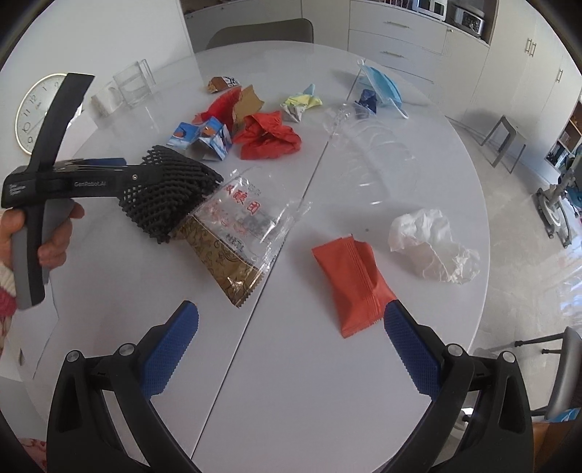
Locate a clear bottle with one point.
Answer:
(367, 156)

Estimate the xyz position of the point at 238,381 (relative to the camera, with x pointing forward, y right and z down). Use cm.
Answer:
(16.0, -4.4, 12.0)

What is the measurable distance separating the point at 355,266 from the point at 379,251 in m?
0.045

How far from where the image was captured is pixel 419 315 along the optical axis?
0.174 meters

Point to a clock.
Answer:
(36,112)

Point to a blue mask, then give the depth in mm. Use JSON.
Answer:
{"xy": [382, 85], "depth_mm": 309}

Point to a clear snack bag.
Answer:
(232, 239)

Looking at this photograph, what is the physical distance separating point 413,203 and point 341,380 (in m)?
0.200

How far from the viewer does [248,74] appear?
0.417m

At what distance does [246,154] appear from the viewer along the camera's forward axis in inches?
10.52

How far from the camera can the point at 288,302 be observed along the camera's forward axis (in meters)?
0.190

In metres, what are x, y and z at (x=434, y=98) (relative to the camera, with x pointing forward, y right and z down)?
(1.398, 1.288, -1.273)

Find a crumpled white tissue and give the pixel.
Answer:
[432,243]

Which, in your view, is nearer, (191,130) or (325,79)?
(191,130)

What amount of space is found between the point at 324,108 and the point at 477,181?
0.884ft

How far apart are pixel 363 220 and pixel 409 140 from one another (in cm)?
17.5

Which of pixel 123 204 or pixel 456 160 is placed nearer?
pixel 123 204

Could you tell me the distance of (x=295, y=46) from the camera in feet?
1.733

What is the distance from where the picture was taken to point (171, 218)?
8.34 inches

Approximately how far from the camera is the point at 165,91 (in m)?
0.438

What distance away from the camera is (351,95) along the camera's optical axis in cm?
34.4

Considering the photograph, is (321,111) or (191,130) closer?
(191,130)

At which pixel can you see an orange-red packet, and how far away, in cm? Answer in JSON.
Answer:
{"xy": [358, 280], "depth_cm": 17.2}
